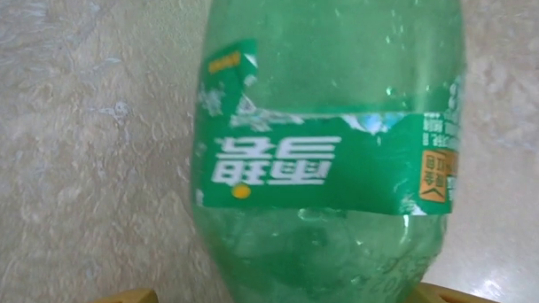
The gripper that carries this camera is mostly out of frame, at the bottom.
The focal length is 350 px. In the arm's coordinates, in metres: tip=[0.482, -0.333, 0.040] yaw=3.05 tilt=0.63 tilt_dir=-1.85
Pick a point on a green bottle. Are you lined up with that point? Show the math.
Green bottle: at (327, 97)
Going straight down, the gripper lands at: (277, 300)
Error right in the picture ≈ 0.003 m
Error up in the picture ≈ 0.042 m
Picture right, in the arm's axes = (cos(yaw), sin(yaw)) = (cos(3.05), sin(3.05)) = (-0.996, 0.091)
Picture up, in the arm's axes = (-sin(yaw), cos(yaw)) = (-0.091, -0.996)
Move = error right × picture right + error up × picture up = 0.003 × (-0.996, 0.091) + 0.042 × (-0.091, -0.996) = (-0.007, -0.042) m
Goal = tip + move = (0.482, -0.333) + (-0.007, -0.042) = (0.475, -0.375) m
Length of the move = √((-0.007)² + (-0.042)²) = 0.043 m
Lined up (within 0.02 m)? 0.043 ≥ 0.02, so no
